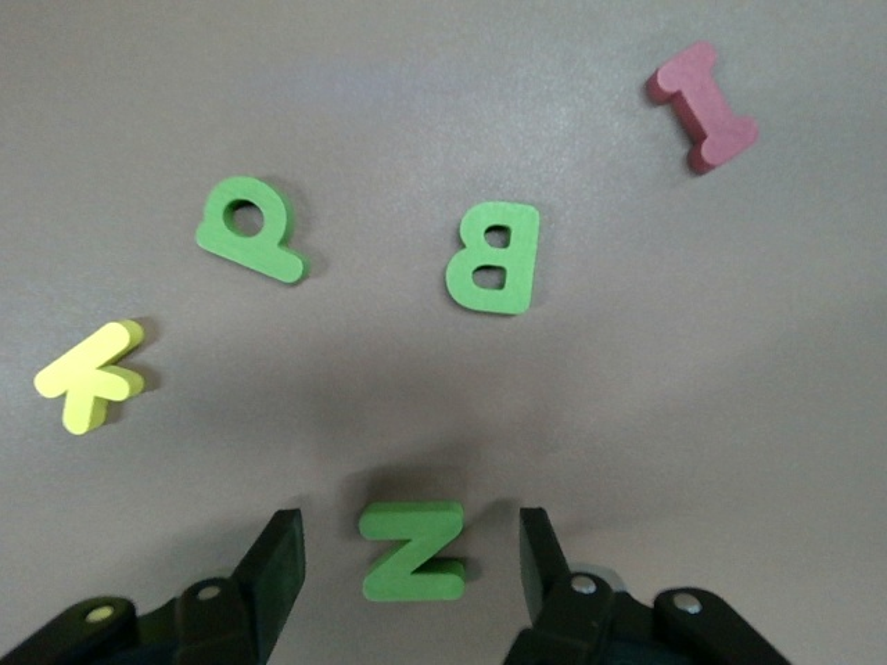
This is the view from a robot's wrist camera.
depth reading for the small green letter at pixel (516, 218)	6 inches
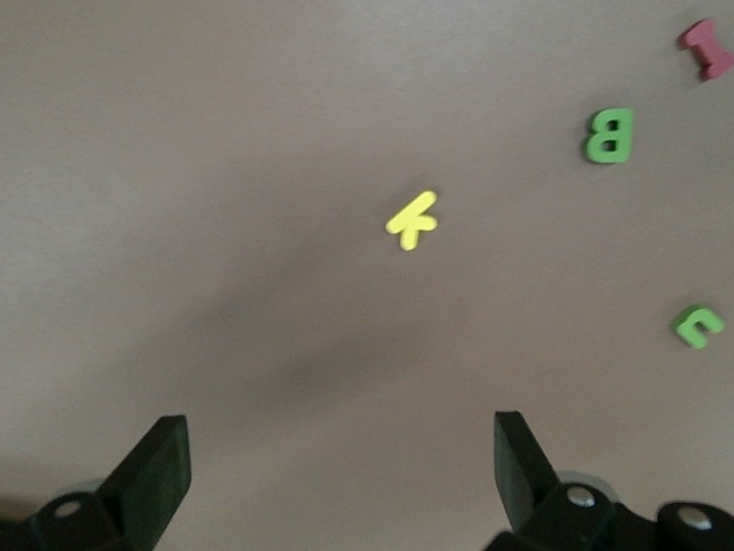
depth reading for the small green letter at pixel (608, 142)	12 inches
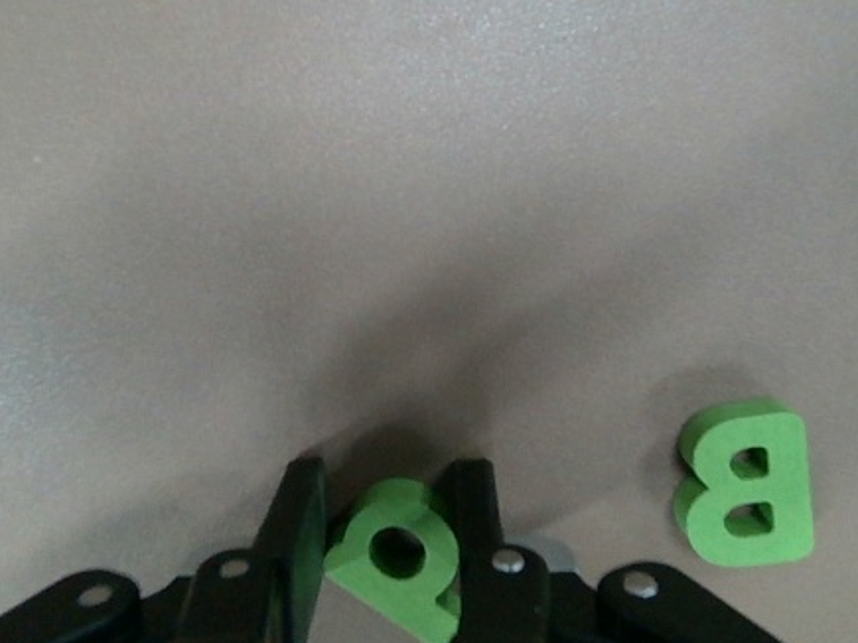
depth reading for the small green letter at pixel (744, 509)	6 inches
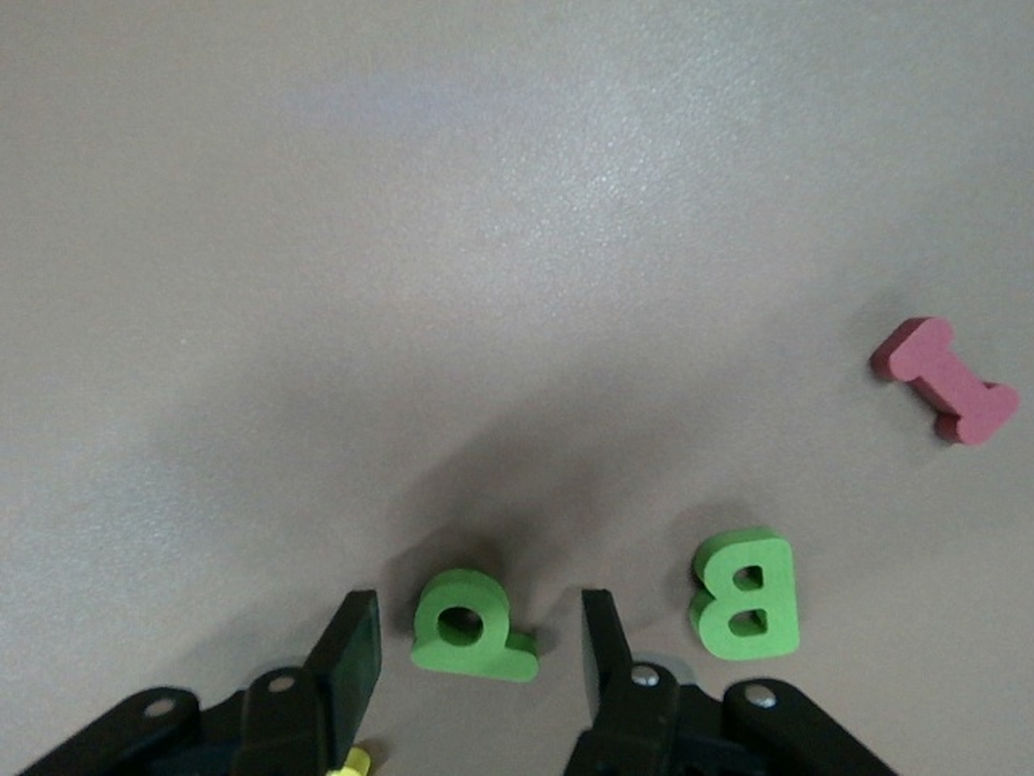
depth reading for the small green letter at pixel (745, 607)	6 inches
